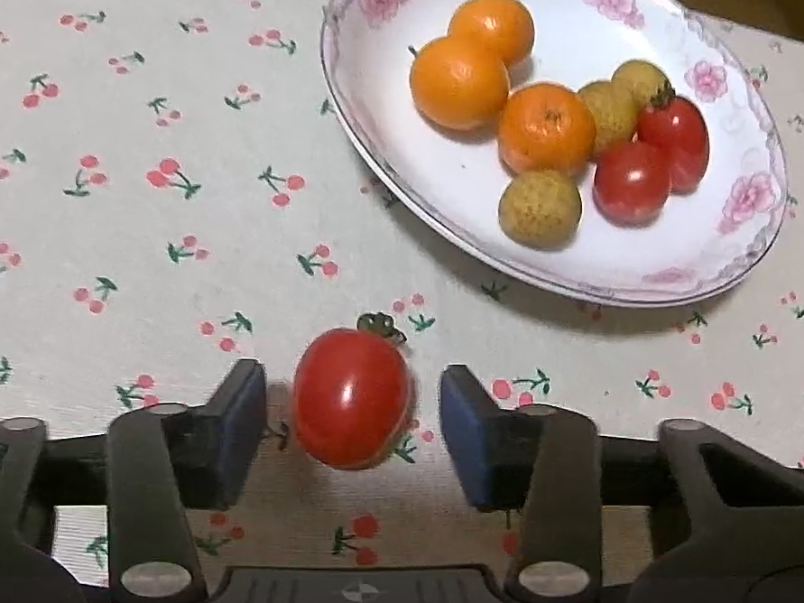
right or left: where does the red cherry tomato near (353, 380) have to go to get to the cherry-print cloth near (82, 180)?
(A) left (B) right
Answer: (A) left
Which direction in the image, down or up, should the white floral plate near (598, 13) be moved toward the cherry-print cloth near (82, 180)?
(A) down (B) up
Answer: (A) down
Would getting the white floral plate near (598, 13) to the red cherry tomato near (353, 380) involve moving it closer to the camera or farther from the camera?
(A) farther (B) closer
Answer: (B) closer
Does the red cherry tomato near (353, 380) lie closer to the camera than the cherry-print cloth near (82, 180), or farther from it?
(A) farther (B) closer
Answer: (B) closer
